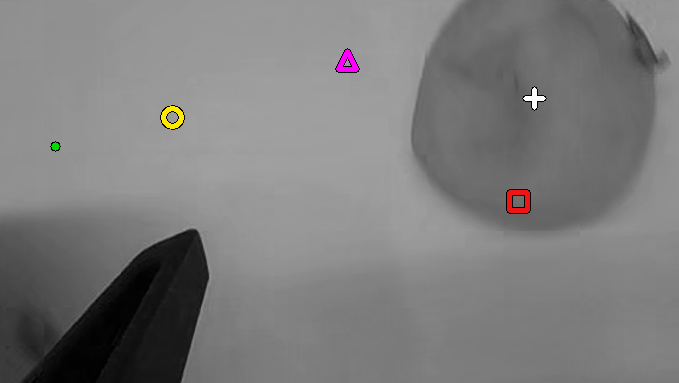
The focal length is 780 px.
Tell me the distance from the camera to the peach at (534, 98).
The peach at (534, 98) sits about 9.9 inches away.
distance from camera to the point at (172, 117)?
The depth is 10.0 inches.
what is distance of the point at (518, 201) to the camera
Approximately 9.9 inches.
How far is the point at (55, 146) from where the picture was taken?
Depth: 9.9 inches.
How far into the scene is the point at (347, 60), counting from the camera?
The point at (347, 60) sits about 10.1 inches away.
